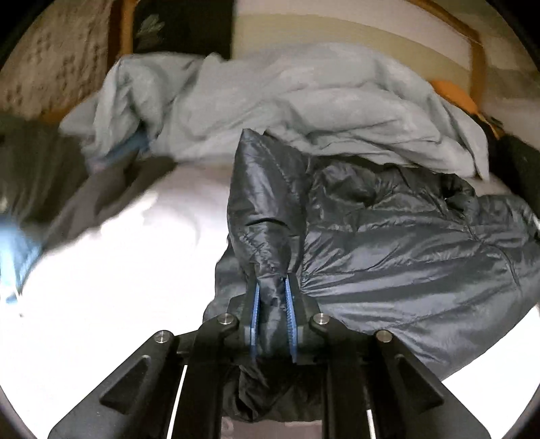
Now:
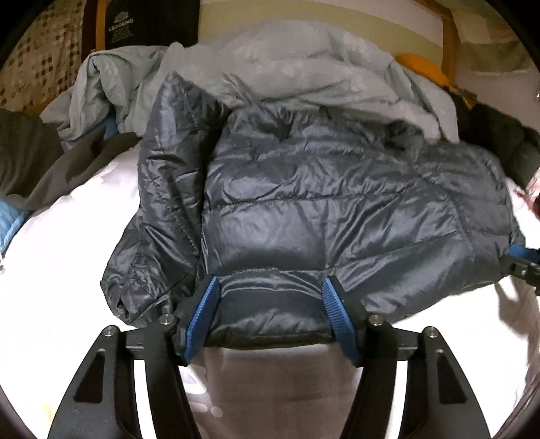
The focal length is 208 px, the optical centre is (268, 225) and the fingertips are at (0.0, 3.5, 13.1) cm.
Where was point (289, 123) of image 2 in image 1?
[378, 192]
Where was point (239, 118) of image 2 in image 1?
[330, 179]
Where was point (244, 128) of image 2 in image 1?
[337, 192]
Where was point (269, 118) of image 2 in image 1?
[363, 186]
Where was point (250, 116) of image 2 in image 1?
[345, 181]
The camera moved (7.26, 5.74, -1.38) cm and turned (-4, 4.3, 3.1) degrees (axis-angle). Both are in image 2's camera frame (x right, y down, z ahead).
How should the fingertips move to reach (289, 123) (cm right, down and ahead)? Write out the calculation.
Match in image 1: (378, 192)
Lens distortion: too large to triangulate
Depth by eye: about 18.9 cm
Right of the camera: about 2.1 cm
Down from the camera: about -10.1 cm
From the fingertips = (right, down, depth) - fingertips = (2.1, -10.1, 18.9) - (0.0, 3.5, 13.1) = (2.1, -13.6, 5.8) cm
Would the fingertips close on that exact spot? no
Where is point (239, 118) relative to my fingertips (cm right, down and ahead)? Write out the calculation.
Match in image 1: (330, 179)
Lens distortion: too large to triangulate
Depth by eye: about 18.7 cm
Right of the camera: about -2.9 cm
Down from the camera: about -10.8 cm
From the fingertips = (right, down, depth) - fingertips = (-2.9, -10.8, 18.7) - (0.0, 3.5, 13.1) = (-2.9, -14.3, 5.6) cm
Would the fingertips close on that exact spot? no
